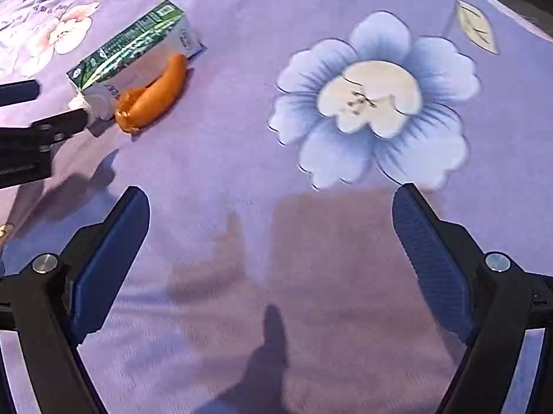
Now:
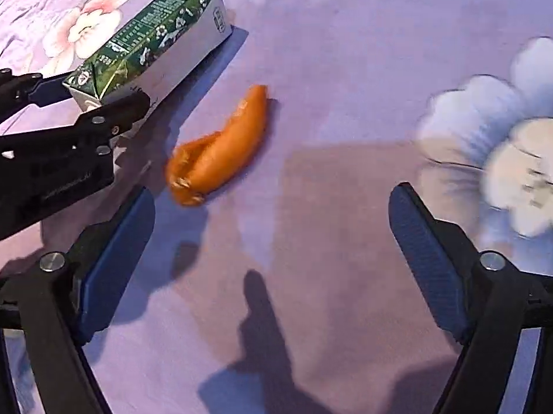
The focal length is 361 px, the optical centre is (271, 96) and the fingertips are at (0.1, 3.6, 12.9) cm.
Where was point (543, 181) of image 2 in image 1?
[363, 98]
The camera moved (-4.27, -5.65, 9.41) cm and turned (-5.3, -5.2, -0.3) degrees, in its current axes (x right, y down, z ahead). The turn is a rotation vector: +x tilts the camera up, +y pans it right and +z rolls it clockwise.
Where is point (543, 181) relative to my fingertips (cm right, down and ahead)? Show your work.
Same point in image 1: (363, 98)
Lens distortion: too large to triangulate
Depth ≈ 12.3 cm
Right of the camera ≈ 12.1 cm
Down from the camera ≈ 3.8 cm
From the fingertips = (right, down, depth) − fingertips = (12.1, 3.8, 12.3) − (0.1, 3.6, 12.9) = (12.0, 0.2, -0.6) cm
If I closed now, would that point be between the fingertips? no
